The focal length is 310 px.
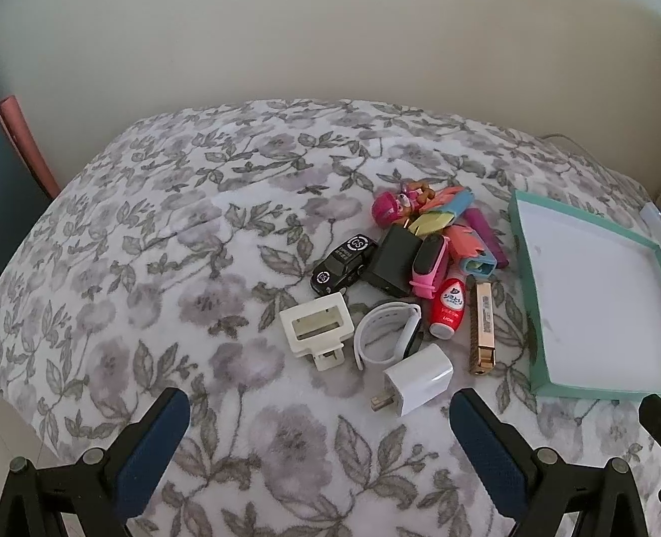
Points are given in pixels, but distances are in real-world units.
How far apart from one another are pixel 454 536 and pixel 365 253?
0.247 metres

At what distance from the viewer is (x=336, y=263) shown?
27.0cm

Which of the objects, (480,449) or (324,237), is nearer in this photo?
(480,449)

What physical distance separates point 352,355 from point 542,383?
0.161 metres

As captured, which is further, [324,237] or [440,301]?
[324,237]

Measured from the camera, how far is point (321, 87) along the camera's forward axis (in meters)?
0.560

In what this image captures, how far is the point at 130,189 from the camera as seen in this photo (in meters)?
0.431

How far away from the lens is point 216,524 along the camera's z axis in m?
0.157

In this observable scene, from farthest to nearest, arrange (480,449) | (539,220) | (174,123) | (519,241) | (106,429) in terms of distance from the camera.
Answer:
(174,123) → (539,220) → (519,241) → (106,429) → (480,449)

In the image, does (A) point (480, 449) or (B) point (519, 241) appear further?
(B) point (519, 241)

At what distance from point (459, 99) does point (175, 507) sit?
0.719m

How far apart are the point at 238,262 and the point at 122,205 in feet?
0.897

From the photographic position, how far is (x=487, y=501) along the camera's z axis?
0.158m

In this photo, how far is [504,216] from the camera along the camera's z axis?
33.2cm

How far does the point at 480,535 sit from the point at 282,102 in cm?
71.7

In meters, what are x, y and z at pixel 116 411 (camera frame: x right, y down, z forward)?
(-0.199, 0.127, 0.212)

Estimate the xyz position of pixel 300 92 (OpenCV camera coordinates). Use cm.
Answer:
(-6.0, -37.7, 57.9)

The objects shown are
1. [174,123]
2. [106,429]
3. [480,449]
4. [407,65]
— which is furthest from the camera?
[174,123]

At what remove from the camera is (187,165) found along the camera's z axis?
0.446 meters

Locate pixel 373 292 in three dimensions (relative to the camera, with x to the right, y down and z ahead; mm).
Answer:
(39, 21, 276)

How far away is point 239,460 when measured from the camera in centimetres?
19.1

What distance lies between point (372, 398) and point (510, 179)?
1.151 ft

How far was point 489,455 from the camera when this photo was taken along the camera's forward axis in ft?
0.240
